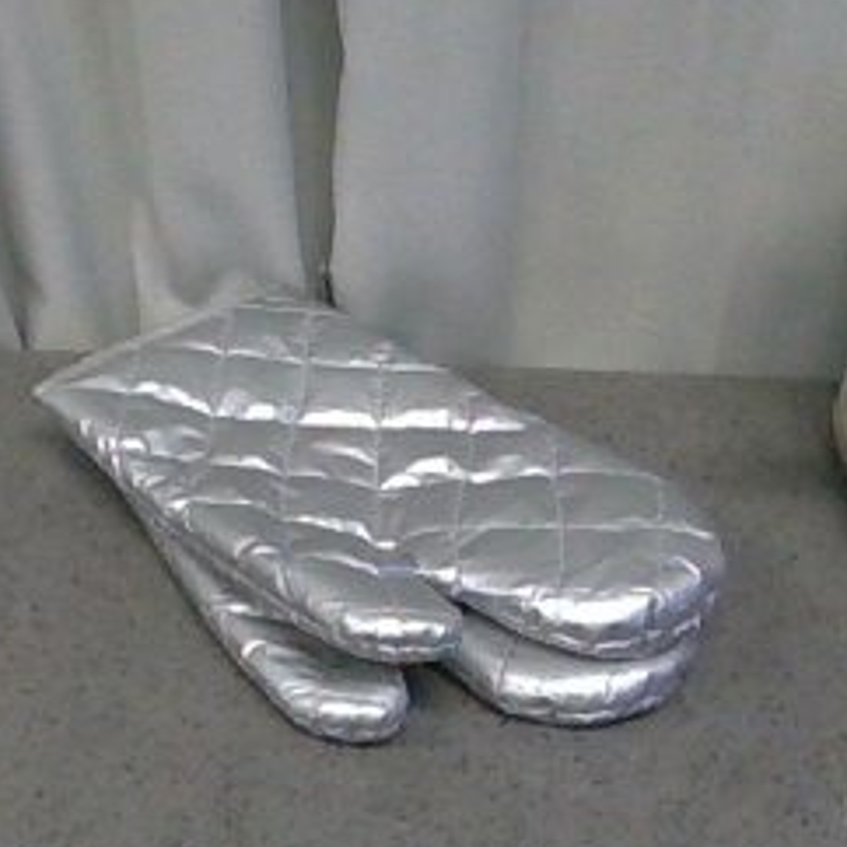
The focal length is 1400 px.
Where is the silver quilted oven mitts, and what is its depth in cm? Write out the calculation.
Pixel: (379, 512)
Edges: (46, 379), (665, 698)
Size in pixels = √((665 − 46)² + (698 − 379)²) = 696 px
Physical size ≈ 28.0 cm
Depth = focal length × physical size ÷ size in pixels = 1400 × 28.0 ÷ 696 = 56.3 cm
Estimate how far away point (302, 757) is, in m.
0.47
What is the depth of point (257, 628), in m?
0.50
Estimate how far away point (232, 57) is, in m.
0.60
